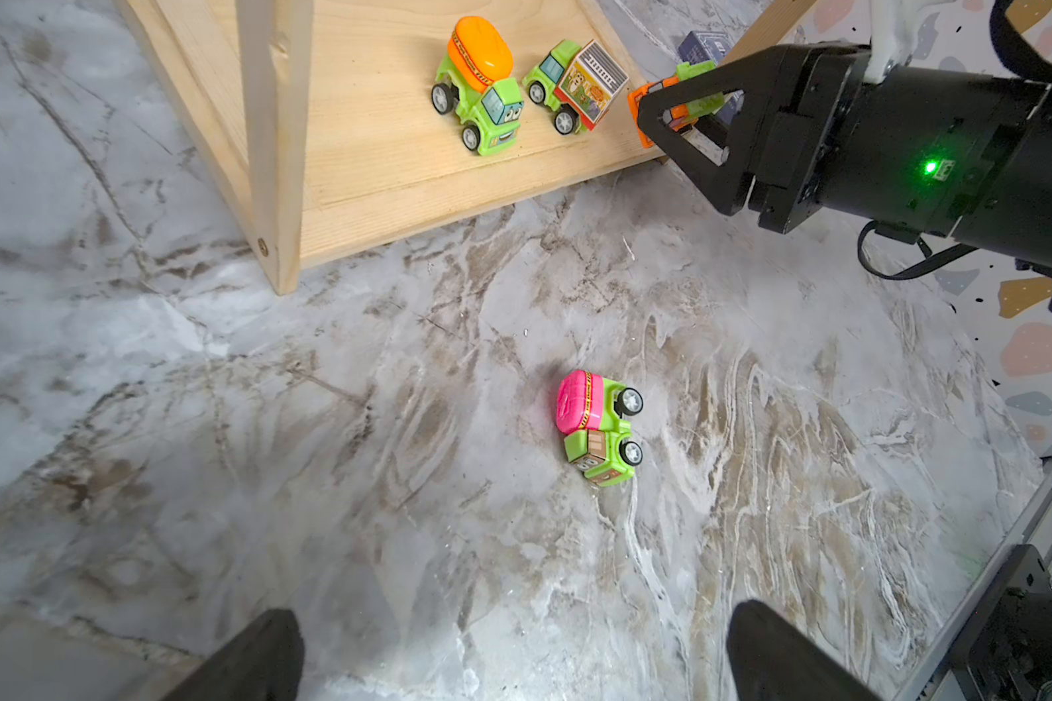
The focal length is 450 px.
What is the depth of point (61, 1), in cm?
18.8
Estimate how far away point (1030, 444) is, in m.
0.54
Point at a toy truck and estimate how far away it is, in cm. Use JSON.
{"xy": [475, 88], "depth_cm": 21.4}
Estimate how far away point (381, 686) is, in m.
0.16
